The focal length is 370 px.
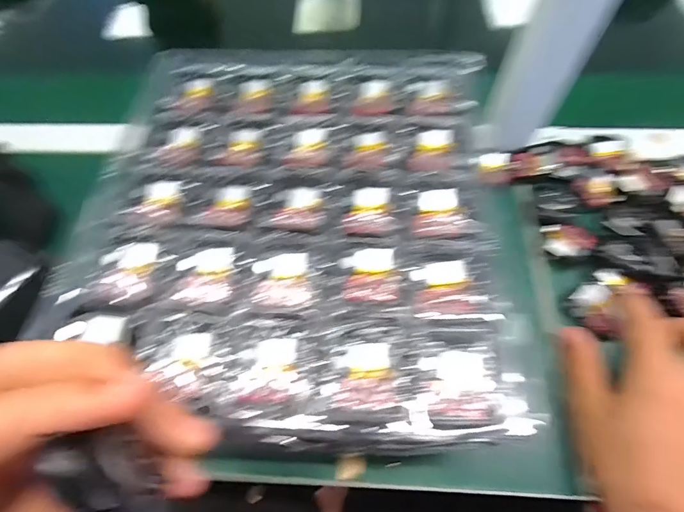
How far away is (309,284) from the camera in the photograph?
8.57 inches

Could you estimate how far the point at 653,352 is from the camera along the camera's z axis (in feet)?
0.799

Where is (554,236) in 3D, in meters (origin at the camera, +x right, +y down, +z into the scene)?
(0.192, -0.018, 0.330)

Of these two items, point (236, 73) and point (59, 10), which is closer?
point (236, 73)

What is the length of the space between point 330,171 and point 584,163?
26.8 cm

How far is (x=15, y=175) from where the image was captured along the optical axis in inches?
15.73

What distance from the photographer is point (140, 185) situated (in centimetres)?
26.3

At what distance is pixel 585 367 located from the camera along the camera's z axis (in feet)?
0.866

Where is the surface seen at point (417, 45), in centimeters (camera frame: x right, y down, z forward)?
(14.5, -40.3, 70.2)

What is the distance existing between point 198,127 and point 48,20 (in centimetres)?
98.7

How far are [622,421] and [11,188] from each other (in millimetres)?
590

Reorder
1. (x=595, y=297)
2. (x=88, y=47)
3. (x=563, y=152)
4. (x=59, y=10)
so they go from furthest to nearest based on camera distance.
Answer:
1. (x=88, y=47)
2. (x=59, y=10)
3. (x=563, y=152)
4. (x=595, y=297)

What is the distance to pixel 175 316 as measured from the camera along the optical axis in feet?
0.681

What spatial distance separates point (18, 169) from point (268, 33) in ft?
2.446

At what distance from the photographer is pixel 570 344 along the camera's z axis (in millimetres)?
279

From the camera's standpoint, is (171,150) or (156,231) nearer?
(156,231)

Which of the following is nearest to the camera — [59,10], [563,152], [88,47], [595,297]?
[595,297]

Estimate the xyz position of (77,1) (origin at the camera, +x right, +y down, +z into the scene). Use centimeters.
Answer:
(-65.2, -62.8, 90.4)

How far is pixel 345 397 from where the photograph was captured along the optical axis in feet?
0.630

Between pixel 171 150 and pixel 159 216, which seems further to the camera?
pixel 171 150

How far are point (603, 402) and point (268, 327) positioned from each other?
225 millimetres

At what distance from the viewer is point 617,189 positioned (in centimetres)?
34.7

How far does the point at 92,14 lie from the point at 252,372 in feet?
3.911
